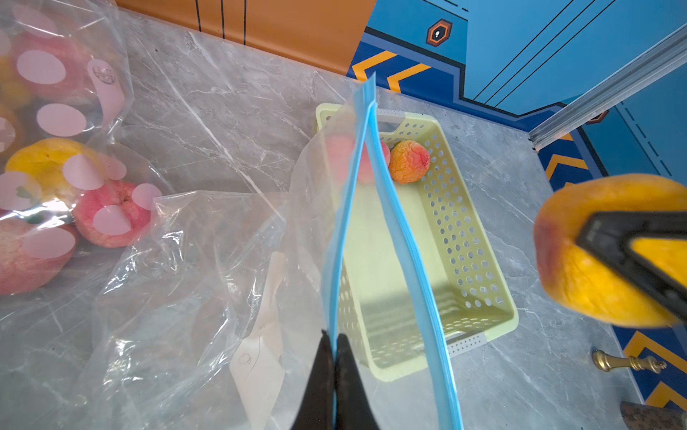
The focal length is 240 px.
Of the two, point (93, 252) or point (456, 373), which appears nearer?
point (93, 252)

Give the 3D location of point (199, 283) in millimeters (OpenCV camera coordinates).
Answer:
(-150, 75, 263)

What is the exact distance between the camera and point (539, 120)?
662 millimetres

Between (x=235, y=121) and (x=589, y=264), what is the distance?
38.8cm

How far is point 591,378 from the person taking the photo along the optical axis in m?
0.405

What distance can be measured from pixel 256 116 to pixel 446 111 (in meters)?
0.428

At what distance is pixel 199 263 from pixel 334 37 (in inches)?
16.60

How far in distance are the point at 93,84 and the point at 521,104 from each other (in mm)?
804

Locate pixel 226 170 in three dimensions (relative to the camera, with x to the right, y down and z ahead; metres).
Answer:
(-0.146, -0.050, 0.322)

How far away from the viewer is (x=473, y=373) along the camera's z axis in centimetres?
33.6

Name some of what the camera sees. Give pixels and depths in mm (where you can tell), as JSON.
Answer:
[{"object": "smooth blue plastic zipper strip", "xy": [409, 242]}, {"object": "zip-top bag", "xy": [208, 282], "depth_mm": 267}, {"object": "basket", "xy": [461, 230], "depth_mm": 352}]

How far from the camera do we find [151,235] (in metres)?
0.256

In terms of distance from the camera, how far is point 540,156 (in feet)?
2.285

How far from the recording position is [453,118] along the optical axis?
557 mm

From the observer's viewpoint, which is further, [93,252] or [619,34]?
[619,34]

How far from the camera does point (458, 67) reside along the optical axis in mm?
513

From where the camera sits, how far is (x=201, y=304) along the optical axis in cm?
25.7

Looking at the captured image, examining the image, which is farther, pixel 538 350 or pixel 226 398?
pixel 538 350
